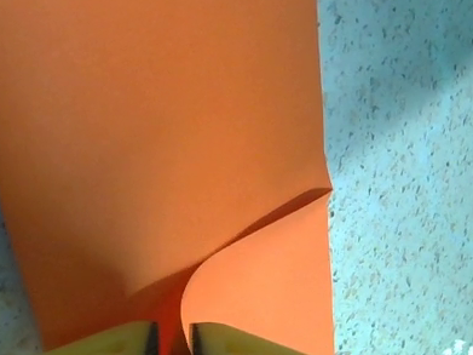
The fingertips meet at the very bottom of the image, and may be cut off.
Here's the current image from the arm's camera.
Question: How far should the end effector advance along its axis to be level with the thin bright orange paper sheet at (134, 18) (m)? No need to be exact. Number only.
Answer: 0.03

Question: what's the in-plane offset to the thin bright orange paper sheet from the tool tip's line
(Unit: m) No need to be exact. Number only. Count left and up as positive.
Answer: [0.01, 0.06]

